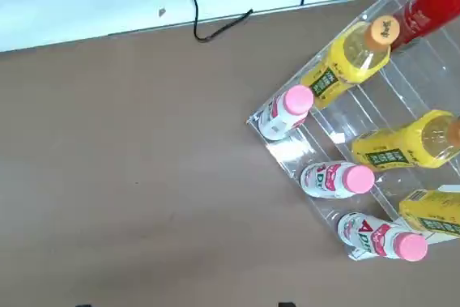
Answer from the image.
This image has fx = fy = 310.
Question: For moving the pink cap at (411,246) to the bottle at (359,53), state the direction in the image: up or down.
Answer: up

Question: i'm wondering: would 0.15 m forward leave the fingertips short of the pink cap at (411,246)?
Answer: Yep

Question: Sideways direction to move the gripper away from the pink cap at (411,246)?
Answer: left

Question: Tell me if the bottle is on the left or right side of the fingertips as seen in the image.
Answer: right

